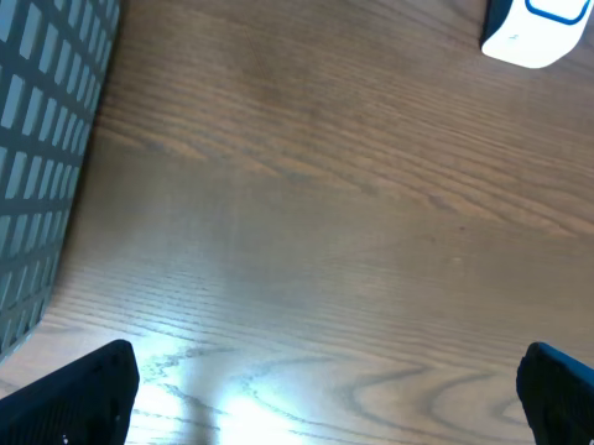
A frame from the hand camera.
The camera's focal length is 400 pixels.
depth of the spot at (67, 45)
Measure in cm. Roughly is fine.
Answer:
Roughly 25 cm from the viewpoint.
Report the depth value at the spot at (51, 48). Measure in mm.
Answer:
It's about 234 mm away.
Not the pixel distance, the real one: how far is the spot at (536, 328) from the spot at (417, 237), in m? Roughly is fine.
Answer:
Close to 0.19 m.
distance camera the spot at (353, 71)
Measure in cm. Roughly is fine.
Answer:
The camera is 43 cm from the spot at (353, 71).
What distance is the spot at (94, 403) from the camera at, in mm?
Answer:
85 mm from the camera.
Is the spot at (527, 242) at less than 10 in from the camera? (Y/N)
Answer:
N
